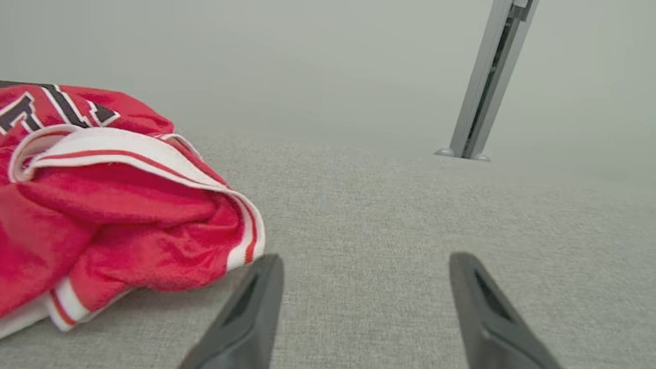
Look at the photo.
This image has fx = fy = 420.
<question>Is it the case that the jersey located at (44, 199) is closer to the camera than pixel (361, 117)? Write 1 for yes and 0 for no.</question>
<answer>1</answer>
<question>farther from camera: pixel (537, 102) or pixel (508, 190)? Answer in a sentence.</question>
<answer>In this photo, of pixel (537, 102) and pixel (508, 190), the more distant one is pixel (537, 102).</answer>
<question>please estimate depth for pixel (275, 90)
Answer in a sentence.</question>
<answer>From the lens, pixel (275, 90) is about 73.2 centimeters away.</answer>
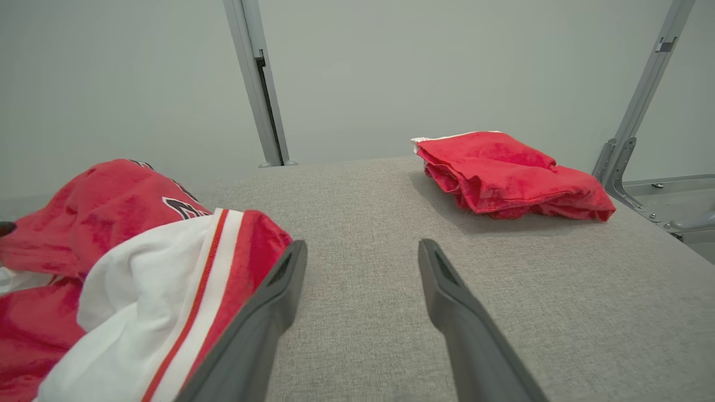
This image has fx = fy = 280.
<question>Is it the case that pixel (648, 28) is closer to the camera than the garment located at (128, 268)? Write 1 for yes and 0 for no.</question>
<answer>0</answer>
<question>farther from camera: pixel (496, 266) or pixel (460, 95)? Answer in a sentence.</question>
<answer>In this photo, of pixel (496, 266) and pixel (460, 95), the more distant one is pixel (460, 95).</answer>
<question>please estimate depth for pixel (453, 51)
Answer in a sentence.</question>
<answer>From the lens, pixel (453, 51) is about 62.5 centimeters away.</answer>
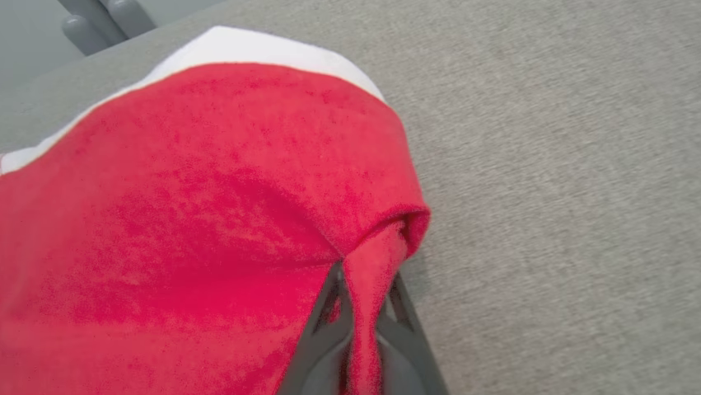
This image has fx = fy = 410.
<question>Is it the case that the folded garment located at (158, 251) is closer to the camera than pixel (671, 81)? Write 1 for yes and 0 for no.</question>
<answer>1</answer>
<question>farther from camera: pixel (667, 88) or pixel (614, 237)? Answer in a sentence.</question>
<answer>In this photo, of pixel (667, 88) and pixel (614, 237), the more distant one is pixel (667, 88).</answer>
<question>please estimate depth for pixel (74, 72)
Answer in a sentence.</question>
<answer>From the lens, pixel (74, 72) is about 26.6 centimeters away.</answer>
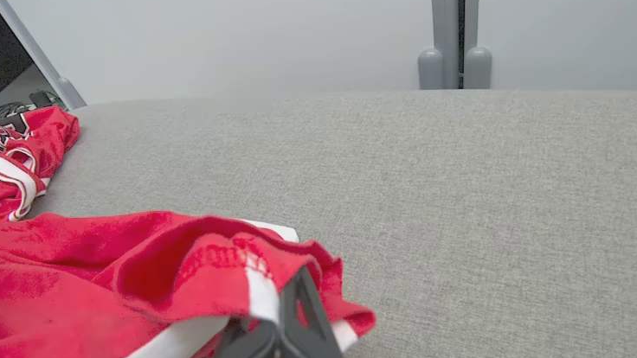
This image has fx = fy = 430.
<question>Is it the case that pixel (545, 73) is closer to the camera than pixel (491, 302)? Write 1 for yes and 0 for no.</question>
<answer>0</answer>
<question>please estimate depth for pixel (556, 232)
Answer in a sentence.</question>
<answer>From the lens, pixel (556, 232) is about 27.3 centimeters away.</answer>
